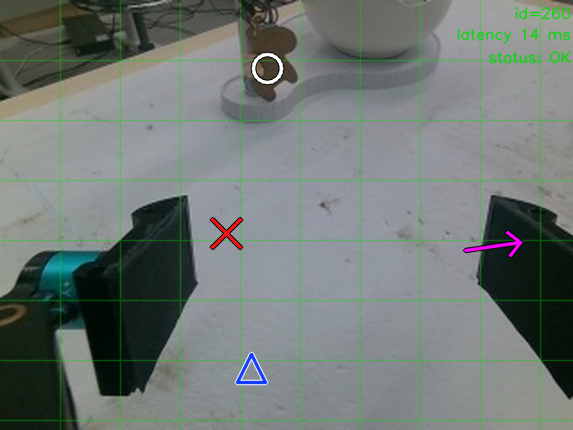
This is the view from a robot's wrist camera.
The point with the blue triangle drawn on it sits 17 cm from the camera.
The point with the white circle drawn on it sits 28 cm from the camera.
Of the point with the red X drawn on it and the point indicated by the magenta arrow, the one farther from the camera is the point with the red X drawn on it.
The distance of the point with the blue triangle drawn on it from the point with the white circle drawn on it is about 21 cm.
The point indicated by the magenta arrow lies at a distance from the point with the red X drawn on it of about 16 cm.
